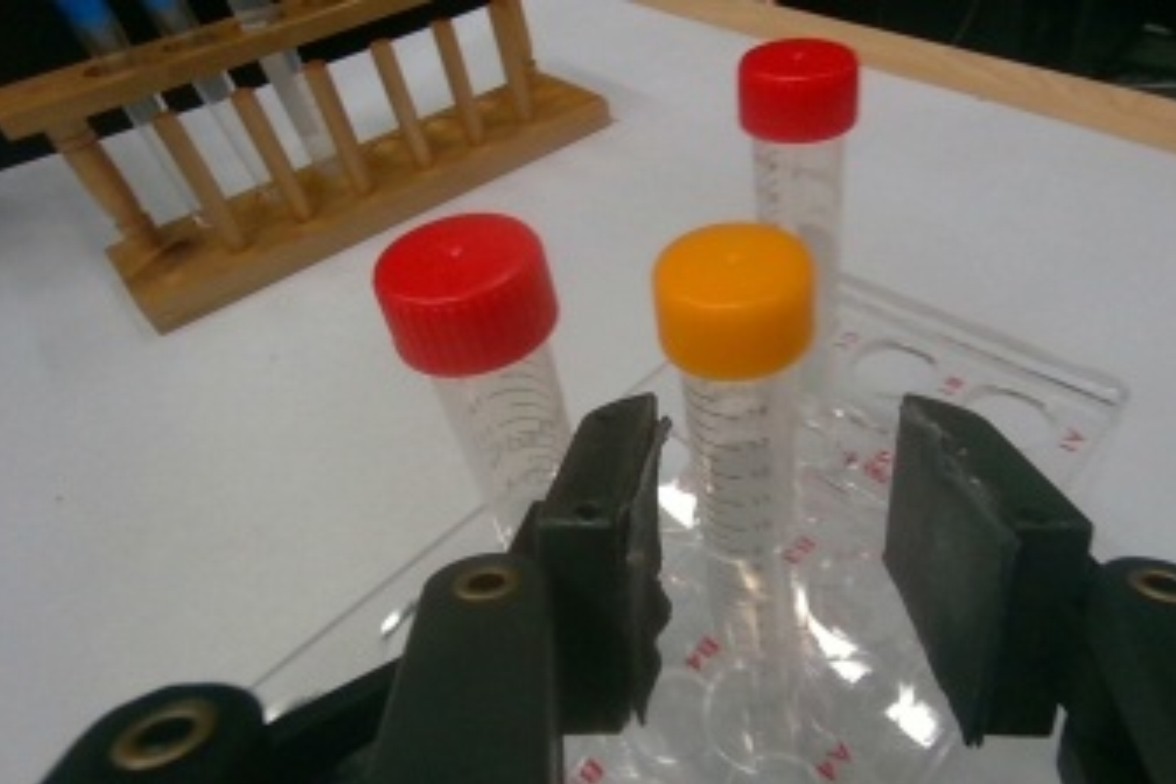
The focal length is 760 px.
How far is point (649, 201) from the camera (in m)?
0.351
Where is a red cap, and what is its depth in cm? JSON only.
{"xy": [463, 288], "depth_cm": 8.7}
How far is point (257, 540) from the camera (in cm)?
23.1
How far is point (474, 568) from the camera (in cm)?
7.2
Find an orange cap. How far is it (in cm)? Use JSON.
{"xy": [733, 274], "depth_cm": 9.4}
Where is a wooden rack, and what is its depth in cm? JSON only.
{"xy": [190, 264], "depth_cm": 32.5}
